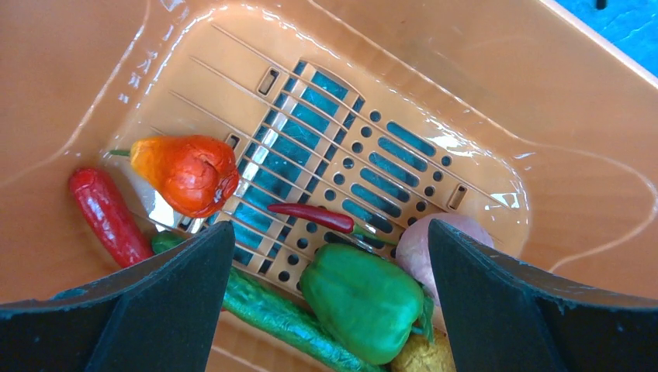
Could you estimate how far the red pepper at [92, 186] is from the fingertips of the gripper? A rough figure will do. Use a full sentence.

The distance separating the red pepper at [92, 186] from the fingertips is 18cm.

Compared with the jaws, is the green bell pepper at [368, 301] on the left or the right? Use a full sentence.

For alignment with the green bell pepper at [368, 301], the direction of travel is right.

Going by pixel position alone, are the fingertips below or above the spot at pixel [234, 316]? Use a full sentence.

In the photo, the fingertips are above the spot at pixel [234, 316].

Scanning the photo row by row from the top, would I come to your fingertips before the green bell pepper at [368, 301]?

Yes.

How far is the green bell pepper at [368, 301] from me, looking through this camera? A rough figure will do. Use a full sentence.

Looking through the camera, the green bell pepper at [368, 301] is about 23cm away.

